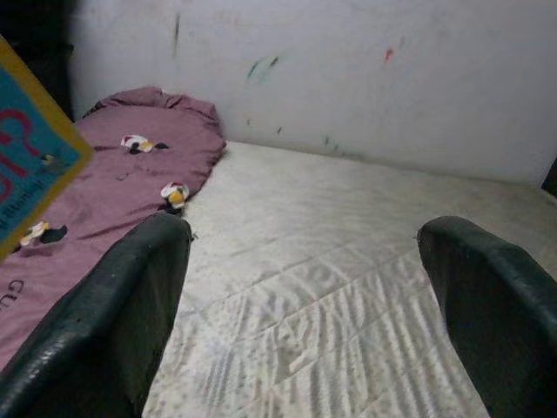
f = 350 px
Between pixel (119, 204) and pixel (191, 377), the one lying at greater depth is pixel (119, 204).
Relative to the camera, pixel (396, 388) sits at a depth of 21 inches.
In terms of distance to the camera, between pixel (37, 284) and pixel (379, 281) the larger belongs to pixel (379, 281).
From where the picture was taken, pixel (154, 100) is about 50 inches away.
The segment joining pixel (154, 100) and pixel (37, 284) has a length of 33 inches.
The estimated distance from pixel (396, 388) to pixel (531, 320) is 21 inches.
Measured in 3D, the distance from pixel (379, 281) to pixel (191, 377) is 17 inches.
